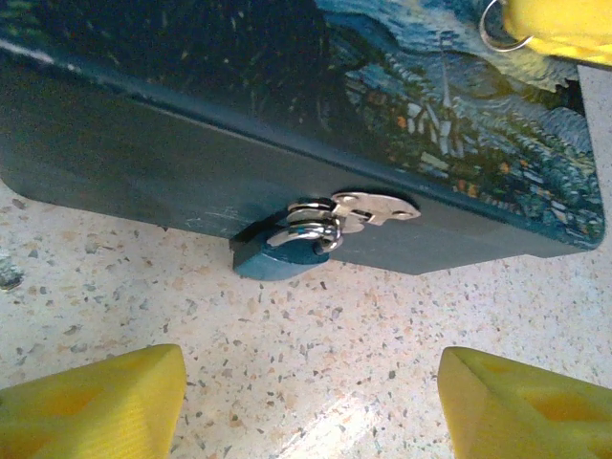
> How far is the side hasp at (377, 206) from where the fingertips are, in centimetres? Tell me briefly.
Around 4.3 cm to the side hasp at (377, 206).
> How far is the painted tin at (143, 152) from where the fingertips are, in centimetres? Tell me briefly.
Around 6.3 cm to the painted tin at (143, 152).
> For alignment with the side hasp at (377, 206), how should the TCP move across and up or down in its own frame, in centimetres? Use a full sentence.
Move the gripper 1.5 cm to the right and 3.9 cm up.
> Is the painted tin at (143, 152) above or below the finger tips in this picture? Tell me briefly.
The painted tin at (143, 152) appears above the finger tips in the picture.
